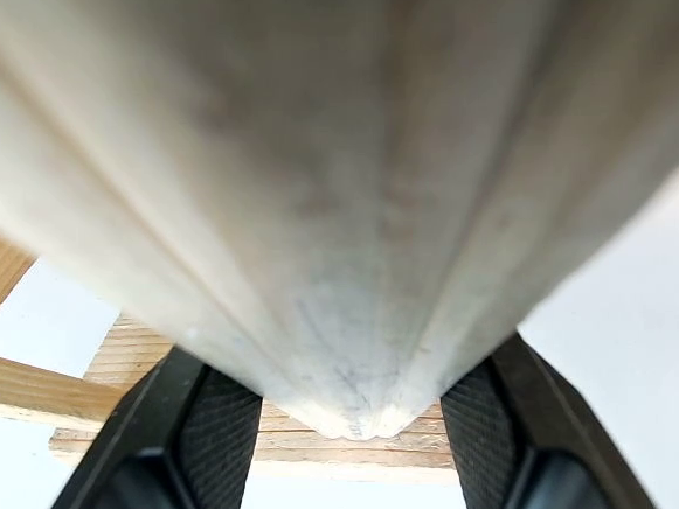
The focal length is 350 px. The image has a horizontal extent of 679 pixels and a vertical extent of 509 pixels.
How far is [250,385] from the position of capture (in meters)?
0.071

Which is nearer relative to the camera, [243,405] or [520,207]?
[520,207]

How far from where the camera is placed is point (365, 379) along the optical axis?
0.220 feet

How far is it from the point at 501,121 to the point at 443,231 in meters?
0.013

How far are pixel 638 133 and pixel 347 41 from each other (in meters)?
0.032

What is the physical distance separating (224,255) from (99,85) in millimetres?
22

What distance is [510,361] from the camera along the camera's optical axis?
2.45 inches

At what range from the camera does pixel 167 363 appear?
0.209ft

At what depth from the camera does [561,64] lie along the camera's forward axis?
0.112 feet

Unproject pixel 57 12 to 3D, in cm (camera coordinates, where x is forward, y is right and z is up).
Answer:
(3.3, -2.6, 2.3)

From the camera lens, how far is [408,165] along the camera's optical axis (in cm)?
3.8

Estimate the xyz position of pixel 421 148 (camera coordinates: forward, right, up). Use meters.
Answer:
(0.037, 0.008, 0.011)

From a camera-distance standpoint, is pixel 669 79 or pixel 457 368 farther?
pixel 457 368

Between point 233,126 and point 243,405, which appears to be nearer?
point 233,126

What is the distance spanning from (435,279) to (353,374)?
0.027 meters

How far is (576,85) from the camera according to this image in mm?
35

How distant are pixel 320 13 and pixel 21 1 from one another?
0.094 feet

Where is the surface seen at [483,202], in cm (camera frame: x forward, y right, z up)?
(4.1, 1.7, 0.6)

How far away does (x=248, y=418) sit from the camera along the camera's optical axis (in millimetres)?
76

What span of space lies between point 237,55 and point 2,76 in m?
0.025

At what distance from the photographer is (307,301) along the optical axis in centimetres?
5.2
